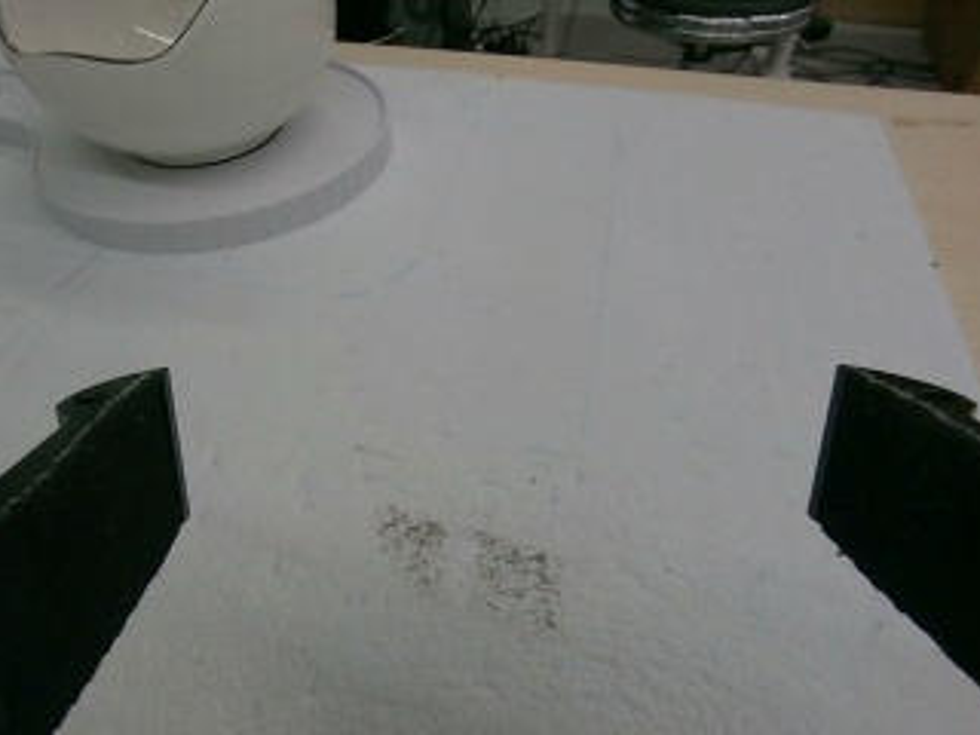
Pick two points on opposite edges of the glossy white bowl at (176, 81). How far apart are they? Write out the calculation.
Actual span: about 11.1 cm
Edge pixels: (22, 82), (313, 82)
Apparent span = 313 - 22 = 291 px
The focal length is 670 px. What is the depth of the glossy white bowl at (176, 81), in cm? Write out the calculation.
Distance from the camera = focal length * actual span / apparent span = 670 * 11.1 / 291 = 25.6 cm
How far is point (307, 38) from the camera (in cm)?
26.7
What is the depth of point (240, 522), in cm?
18.7
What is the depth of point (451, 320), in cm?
24.2
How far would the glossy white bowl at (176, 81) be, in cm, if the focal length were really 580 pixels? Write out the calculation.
Distance from the camera = focal length * actual span / apparent span = 580 * 11.1 / 291 = 22.1 cm
